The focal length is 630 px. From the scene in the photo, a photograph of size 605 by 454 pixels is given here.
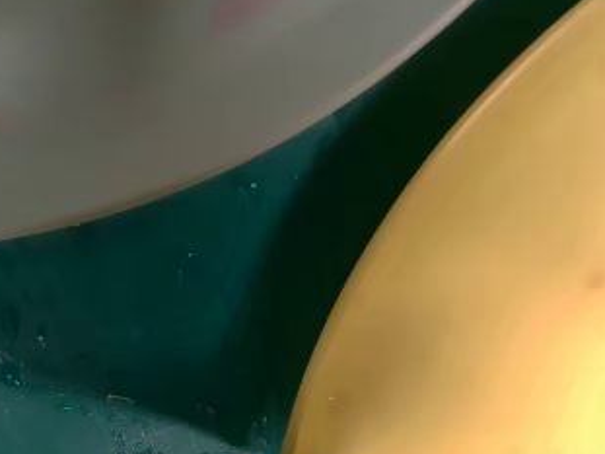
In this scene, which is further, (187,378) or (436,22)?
(187,378)

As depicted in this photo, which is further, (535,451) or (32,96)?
(535,451)

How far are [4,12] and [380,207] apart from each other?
2.26 inches

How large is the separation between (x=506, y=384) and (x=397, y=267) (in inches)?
1.08

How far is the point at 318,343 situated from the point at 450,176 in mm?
33

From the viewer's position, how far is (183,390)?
99 mm

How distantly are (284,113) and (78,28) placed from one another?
3.1cm

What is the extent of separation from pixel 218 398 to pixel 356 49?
0.188 ft

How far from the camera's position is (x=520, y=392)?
0.10 metres

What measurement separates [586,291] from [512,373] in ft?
0.06

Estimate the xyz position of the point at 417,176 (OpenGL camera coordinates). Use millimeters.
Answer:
(17, 7, -95)

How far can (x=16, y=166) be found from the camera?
0.08 meters

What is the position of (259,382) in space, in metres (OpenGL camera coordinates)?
(-0.007, -0.025, -0.100)

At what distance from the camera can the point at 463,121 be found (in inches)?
3.71

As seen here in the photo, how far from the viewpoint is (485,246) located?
97 millimetres

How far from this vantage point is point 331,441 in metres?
0.10

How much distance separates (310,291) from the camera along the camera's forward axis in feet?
0.32

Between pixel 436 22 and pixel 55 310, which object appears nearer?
pixel 436 22

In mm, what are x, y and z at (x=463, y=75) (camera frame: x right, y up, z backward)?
(24, 22, -94)

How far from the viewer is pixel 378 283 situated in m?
0.10

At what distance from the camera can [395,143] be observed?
3.73 inches
